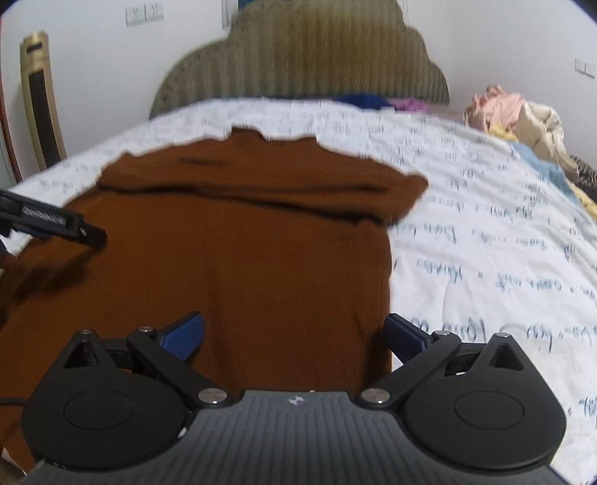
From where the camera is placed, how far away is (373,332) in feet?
0.52

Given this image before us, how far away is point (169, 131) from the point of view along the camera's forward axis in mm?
552

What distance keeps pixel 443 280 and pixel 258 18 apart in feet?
4.45

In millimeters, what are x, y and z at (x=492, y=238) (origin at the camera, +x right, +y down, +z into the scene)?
(206, -9, 233)

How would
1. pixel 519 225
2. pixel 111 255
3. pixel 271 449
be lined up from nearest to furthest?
1. pixel 271 449
2. pixel 111 255
3. pixel 519 225

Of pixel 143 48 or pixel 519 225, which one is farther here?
pixel 143 48

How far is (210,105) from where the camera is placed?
29.60 inches

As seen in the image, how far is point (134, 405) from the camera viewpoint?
0.05 meters

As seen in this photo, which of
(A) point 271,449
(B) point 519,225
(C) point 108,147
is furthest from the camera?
(C) point 108,147

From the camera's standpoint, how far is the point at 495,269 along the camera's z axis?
0.20 m

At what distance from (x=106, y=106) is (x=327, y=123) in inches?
39.67

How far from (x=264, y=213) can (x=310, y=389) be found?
180 mm

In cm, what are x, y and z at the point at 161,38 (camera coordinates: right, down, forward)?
(-57.5, -91.1, 85.7)

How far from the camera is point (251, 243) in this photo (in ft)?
0.75

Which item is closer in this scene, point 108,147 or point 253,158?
point 253,158

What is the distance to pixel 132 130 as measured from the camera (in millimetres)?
692

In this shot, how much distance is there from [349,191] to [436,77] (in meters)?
2.06

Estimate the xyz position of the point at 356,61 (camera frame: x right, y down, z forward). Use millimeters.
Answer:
(360, -1053, 1295)

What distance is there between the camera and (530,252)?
0.687ft

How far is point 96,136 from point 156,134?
0.74 m

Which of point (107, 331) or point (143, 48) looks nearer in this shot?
point (107, 331)

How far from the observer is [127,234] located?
24.1 cm

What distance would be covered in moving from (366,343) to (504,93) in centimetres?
125.0
